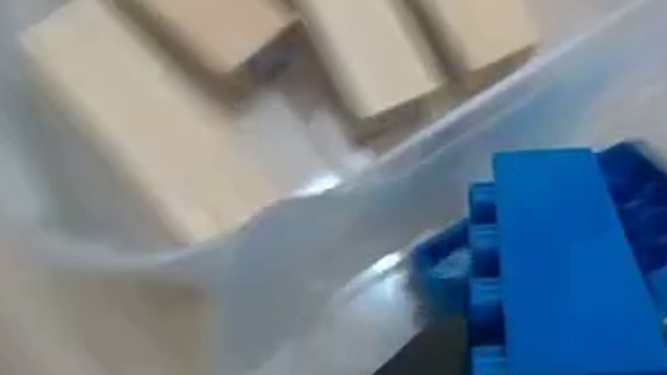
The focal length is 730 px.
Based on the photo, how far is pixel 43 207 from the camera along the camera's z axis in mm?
210

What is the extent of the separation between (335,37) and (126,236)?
7.7cm

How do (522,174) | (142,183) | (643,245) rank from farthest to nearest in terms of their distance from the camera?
(142,183)
(643,245)
(522,174)

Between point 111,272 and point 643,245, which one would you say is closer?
point 643,245

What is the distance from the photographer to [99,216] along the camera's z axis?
21.0 cm

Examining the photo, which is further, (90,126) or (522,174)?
(90,126)

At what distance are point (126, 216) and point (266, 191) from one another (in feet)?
0.137

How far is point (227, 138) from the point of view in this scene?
7.72 inches

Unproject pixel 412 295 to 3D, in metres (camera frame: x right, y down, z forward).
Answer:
(0.022, 0.030, 0.201)

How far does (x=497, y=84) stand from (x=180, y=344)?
4.41 inches

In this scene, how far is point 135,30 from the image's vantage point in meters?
0.205

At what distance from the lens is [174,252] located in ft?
0.642

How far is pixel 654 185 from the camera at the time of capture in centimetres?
18.2

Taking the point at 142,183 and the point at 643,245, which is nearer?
the point at 643,245

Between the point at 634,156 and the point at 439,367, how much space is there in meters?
0.133

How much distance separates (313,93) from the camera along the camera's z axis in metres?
0.219

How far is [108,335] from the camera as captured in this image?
20.0cm

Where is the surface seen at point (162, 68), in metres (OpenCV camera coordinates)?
(-0.042, -0.030, 0.201)

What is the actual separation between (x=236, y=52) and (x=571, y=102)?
0.288ft

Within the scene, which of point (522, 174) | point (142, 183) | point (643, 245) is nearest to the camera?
point (522, 174)

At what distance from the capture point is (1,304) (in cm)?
20.3

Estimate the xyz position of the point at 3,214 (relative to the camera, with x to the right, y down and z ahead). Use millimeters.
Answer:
(-83, 7, 210)

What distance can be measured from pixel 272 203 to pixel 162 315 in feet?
0.140
